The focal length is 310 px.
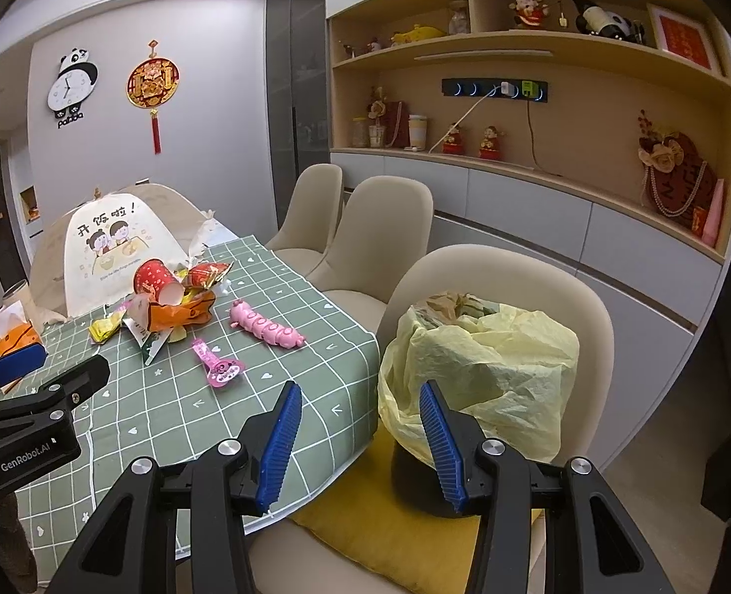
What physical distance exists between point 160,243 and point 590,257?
1135 millimetres

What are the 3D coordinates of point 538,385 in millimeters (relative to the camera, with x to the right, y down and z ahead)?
(159, 79, 242)

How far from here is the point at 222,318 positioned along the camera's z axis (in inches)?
19.10

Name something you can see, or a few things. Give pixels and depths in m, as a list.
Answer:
- yellow wrapper [106, 326]: 0.430 m
- orange bag [185, 314]: 0.395 m
- yellow bag [484, 366]: 0.256 m
- yellow cushion [385, 535]: 0.364 m
- red paper cup [157, 281]: 0.399 m
- pink caterpillar toy [265, 326]: 0.429 m

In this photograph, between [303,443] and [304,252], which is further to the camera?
[304,252]

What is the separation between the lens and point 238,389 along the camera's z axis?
351 millimetres

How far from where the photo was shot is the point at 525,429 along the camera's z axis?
0.789 feet

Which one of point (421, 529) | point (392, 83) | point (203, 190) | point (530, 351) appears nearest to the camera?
point (530, 351)

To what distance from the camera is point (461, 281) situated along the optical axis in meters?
0.455

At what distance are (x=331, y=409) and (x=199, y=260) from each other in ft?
1.926

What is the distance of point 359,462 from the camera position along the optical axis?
451 millimetres

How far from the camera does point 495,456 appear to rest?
0.069 m

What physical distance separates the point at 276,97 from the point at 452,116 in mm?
1272

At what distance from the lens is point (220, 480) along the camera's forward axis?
0.059m

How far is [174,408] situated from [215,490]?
34.4 cm

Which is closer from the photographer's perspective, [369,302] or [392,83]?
[369,302]

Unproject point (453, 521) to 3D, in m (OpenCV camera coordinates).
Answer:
(0.133, 0.331, 0.354)

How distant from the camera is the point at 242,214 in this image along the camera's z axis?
2158 millimetres
